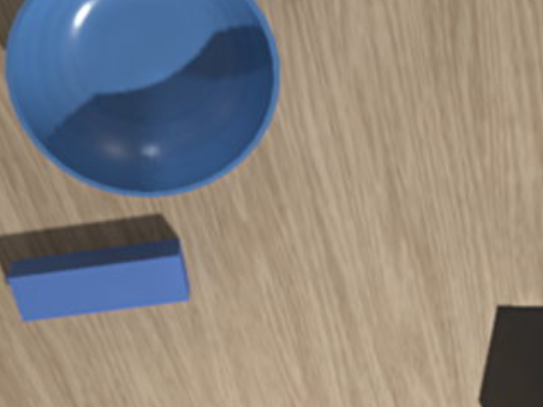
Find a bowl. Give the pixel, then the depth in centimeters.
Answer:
(143, 69), 39.6 centimeters

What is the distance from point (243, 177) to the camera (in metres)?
0.438

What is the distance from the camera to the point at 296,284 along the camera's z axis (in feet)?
1.572

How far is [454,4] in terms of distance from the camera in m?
0.394

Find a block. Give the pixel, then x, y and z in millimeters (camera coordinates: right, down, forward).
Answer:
(100, 280), at (-96, 43, 448)

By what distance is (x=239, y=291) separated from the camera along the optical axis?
479mm

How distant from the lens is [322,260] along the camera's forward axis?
1.545ft

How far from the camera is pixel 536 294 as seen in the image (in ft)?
1.621
